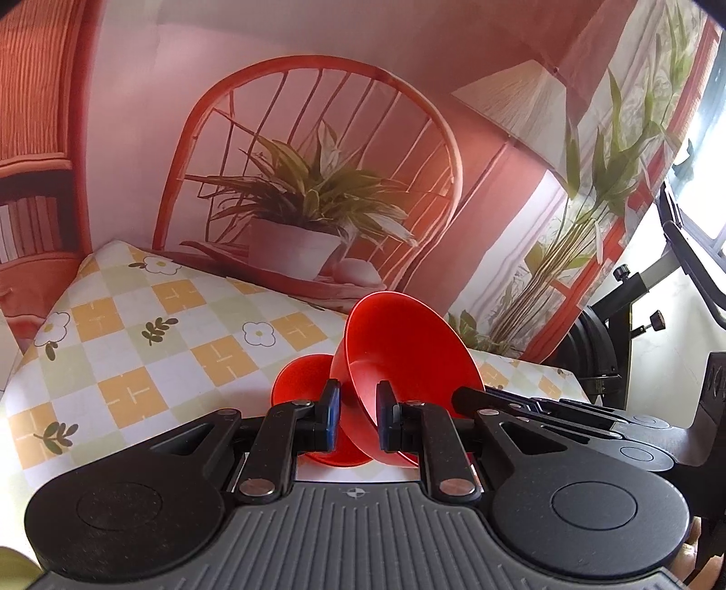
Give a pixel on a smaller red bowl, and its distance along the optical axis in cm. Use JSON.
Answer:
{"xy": [300, 381], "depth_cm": 32.1}

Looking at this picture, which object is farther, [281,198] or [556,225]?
[556,225]

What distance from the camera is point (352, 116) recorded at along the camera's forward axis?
363 mm

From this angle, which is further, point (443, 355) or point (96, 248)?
point (96, 248)

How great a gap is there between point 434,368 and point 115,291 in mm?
372

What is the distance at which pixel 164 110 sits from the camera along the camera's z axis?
29.7cm

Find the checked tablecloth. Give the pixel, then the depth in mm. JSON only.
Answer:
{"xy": [136, 336], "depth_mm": 313}

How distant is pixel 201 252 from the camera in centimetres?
48.0

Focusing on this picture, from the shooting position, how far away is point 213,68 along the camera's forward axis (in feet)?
0.909

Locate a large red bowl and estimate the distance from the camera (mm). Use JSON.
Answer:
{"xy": [399, 359], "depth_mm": 226}

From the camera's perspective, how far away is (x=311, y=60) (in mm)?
297

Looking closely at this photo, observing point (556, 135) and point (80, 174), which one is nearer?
point (80, 174)

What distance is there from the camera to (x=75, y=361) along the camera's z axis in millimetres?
253

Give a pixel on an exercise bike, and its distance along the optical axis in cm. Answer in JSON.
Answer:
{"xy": [619, 340], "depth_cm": 71.5}

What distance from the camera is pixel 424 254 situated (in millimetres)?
563

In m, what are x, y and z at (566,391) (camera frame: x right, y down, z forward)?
(0.432, 0.174, 0.586)

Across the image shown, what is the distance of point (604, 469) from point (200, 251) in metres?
0.531

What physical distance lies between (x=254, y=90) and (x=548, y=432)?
1.304 ft

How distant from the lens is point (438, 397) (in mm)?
219

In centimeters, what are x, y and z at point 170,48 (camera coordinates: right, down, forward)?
(-19.9, -27.7, 24.3)

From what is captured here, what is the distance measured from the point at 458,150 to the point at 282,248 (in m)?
0.294
